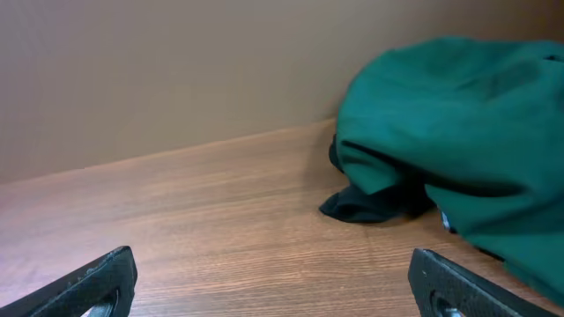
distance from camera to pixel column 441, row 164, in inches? 10.1
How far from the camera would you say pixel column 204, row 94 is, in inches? 22.6
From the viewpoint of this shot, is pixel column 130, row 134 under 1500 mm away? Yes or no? yes
